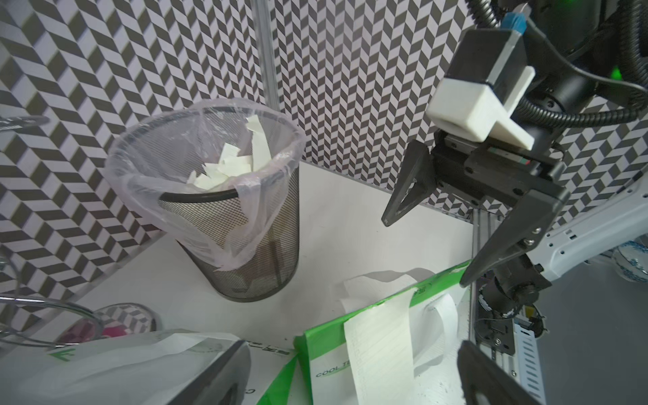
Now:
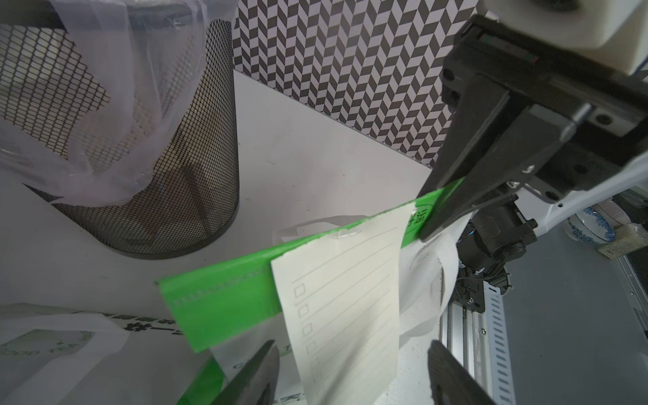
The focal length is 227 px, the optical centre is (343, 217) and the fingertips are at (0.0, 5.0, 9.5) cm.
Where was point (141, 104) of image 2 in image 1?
[258, 218]
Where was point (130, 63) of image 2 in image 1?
[257, 203]
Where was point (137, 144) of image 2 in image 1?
[253, 238]
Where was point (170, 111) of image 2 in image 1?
[269, 219]
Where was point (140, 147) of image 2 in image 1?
[254, 239]
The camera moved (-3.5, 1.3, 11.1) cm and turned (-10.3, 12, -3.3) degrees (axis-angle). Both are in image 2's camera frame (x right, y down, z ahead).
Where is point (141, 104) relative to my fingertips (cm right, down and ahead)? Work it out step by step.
In image 1: (258, 218)
Lens distortion: small
Corrected for the turn = (258, 218) rotated by (10.3, -12, 3.3) degrees = (197, 167)
Parallax in y = 167 - 104 = 63 px
Pixels from centre = 167 - 217 = -50 px
Depth = (focal length * move down - pixels from centre * move ahead) / parallax = (227 * 1.3 - (-50) * 11.1) / 63 = (295.1 - (-555)) / 63 = 850.1 / 63 = 13.5 cm
Right of the camera: about -12.1 cm
Down from the camera: about -6.3 cm
From the fingertips = (right, down, depth) - fingertips = (-12.1, -6.3, 13.5) - (0.0, 5.0, 9.5) = (-12.1, -11.3, 4.0) cm
Between the fingers? no
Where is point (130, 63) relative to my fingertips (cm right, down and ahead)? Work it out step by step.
In image 1: (257, 203)
Lens distortion: small
Corrected for the turn = (257, 203) rotated by (10.3, -12, 3.3) degrees = (195, 150)
Parallax in y = 150 - 63 = 87 px
Pixels from centre = 150 - 217 = -67 px
Depth = (focal length * move down - pixels from centre * move ahead) / parallax = (227 * 1.3 - (-67) * 11.1) / 87 = (295.1 - (-743.7)) / 87 = 1038.8 / 87 = 11.9 cm
Right of the camera: about -11.2 cm
Down from the camera: about -7.5 cm
From the fingertips = (right, down, depth) - fingertips = (-11.2, -7.5, 11.9) - (0.0, 5.0, 9.5) = (-11.2, -12.5, 2.4) cm
Between the fingers? no
